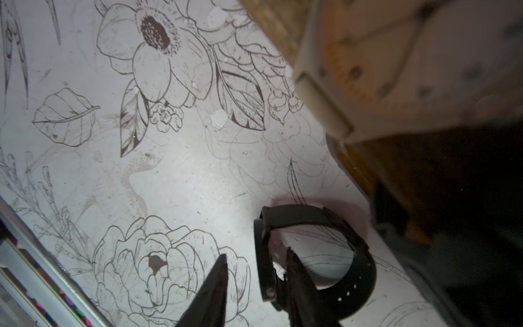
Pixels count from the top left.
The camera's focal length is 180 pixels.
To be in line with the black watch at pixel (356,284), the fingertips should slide 5.8 centimeters right.
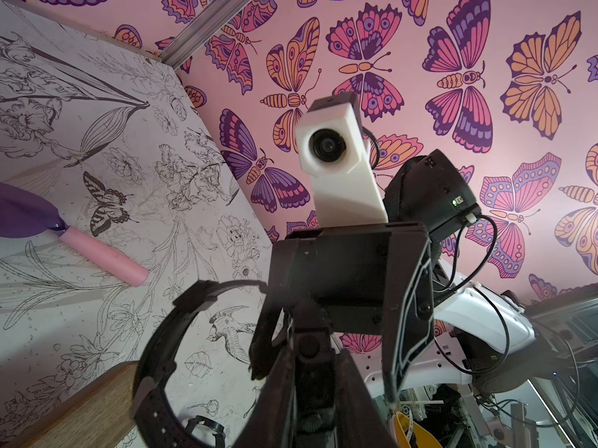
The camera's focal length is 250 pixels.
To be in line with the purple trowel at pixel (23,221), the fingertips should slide 29.3 centimeters left.
